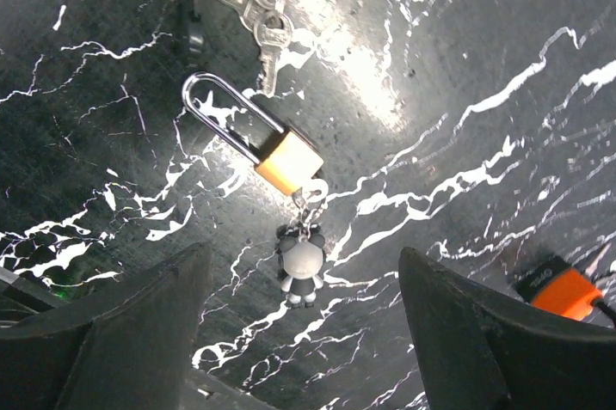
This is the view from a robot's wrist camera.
Distance of the panda charm near 301,261 from the gripper fingertips?

The panda charm near 301,261 is 85 mm away.

In gripper-forward terms, how far away is the small brass padlock near 290,162 from the tips?

65 mm ahead.

What lateral correction lines the TCP up with the small brass padlock near 290,162?

7 mm to the left, approximately.

